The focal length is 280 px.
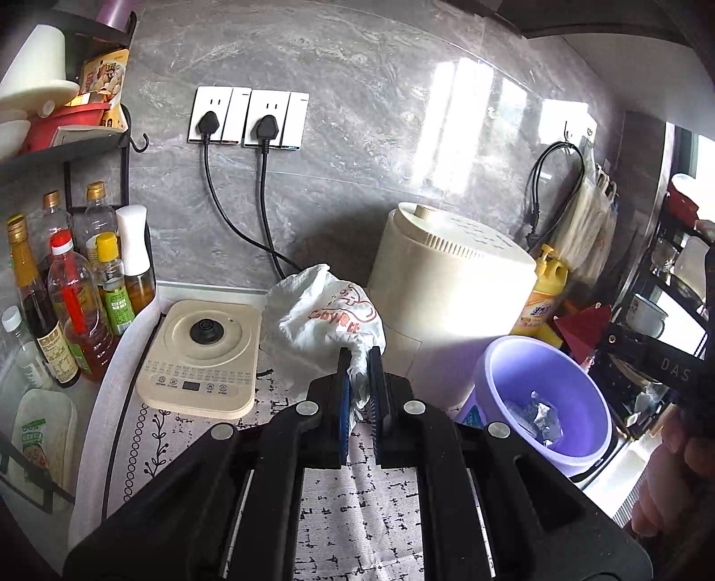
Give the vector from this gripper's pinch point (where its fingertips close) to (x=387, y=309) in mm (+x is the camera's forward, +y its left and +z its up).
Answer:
(196, -37, 7)

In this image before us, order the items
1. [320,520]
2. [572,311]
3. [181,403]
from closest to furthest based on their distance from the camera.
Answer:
[320,520]
[181,403]
[572,311]

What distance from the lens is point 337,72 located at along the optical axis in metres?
0.318

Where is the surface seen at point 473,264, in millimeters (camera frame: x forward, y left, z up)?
(263, -119, 22)

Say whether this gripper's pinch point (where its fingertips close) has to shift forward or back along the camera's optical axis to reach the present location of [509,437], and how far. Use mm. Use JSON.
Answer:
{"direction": "back", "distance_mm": 72}

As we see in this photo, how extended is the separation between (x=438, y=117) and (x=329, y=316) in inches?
16.53

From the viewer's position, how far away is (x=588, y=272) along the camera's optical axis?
21.32 inches

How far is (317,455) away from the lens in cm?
6.2

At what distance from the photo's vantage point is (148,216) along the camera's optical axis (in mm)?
357

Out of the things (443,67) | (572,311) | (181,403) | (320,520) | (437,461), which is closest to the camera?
(437,461)

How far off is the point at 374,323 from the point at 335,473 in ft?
0.810

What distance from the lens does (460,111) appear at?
1.252 ft

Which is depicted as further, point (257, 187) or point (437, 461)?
point (257, 187)

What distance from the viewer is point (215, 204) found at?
368mm

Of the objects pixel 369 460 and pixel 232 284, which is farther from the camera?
pixel 232 284

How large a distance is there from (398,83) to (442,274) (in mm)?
315

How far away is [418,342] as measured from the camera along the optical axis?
313 millimetres

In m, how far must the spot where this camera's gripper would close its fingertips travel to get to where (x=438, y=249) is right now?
0.176

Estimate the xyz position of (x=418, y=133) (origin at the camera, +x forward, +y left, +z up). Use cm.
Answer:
(39.4, -10.1, 25.1)

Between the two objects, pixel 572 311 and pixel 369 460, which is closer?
pixel 369 460

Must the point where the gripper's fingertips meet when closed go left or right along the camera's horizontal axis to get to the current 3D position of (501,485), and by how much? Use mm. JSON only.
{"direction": "right", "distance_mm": 34}

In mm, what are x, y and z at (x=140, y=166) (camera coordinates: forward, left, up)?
(310, 351, 196)

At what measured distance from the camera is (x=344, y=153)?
1.283 feet

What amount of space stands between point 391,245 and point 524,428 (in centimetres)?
27.4

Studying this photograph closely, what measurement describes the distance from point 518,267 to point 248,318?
409mm

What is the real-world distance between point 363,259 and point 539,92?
1.739ft

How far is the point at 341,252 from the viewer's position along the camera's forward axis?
1.568 ft
